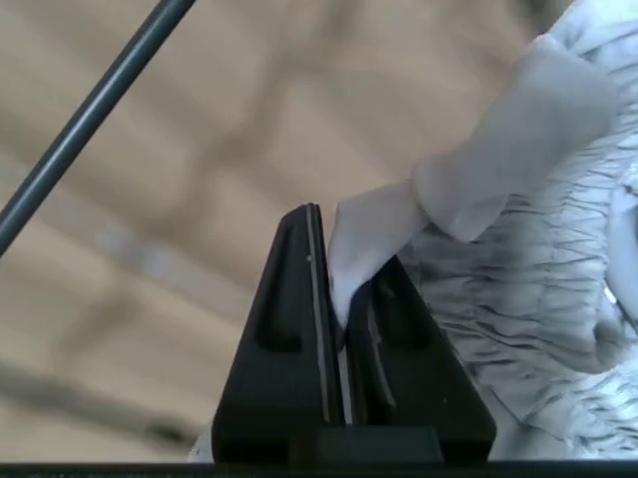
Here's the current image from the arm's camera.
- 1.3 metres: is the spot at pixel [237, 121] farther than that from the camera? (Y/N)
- N.
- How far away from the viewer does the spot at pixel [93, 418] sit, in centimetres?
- About 76.8 centimetres.
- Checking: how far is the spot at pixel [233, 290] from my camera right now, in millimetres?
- About 761 millimetres.
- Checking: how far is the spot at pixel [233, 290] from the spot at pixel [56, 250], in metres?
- About 0.292 metres.
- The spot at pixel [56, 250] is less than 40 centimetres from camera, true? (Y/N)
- N.
